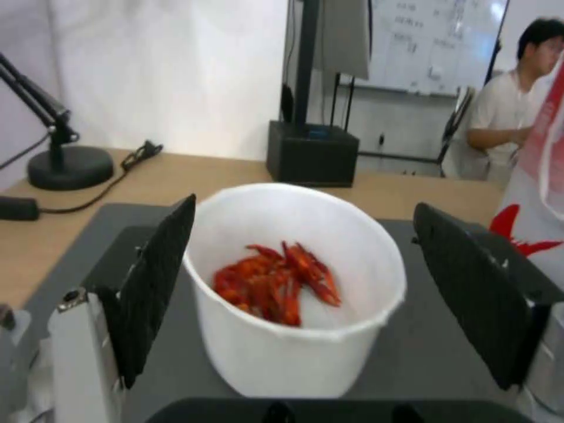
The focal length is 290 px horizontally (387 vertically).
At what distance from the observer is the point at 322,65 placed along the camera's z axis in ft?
6.52

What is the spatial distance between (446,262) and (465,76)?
3.53m

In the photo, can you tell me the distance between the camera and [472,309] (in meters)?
0.09

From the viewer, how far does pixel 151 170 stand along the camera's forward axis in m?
0.65

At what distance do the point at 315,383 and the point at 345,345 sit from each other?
4.0 centimetres

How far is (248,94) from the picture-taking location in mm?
733

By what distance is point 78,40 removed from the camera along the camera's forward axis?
637 mm

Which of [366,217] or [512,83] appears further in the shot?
[512,83]

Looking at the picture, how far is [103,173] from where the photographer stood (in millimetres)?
569

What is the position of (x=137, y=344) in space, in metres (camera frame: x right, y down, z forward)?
(-0.043, 0.030, 0.083)

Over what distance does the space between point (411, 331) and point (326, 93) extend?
2.71 m

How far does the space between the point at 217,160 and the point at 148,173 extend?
0.18 m

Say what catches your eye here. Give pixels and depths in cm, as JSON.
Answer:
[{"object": "shells", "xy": [276, 282], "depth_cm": 34.4}, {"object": "bowl", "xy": [294, 287], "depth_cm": 35.5}]

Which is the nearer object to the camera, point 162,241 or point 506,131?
point 162,241

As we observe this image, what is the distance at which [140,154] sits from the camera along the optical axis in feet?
2.29

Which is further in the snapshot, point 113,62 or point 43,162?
point 113,62

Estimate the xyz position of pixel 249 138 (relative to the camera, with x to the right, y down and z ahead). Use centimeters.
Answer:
(-8.9, -14.7, 77.1)

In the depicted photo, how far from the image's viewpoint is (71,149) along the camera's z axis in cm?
60.4
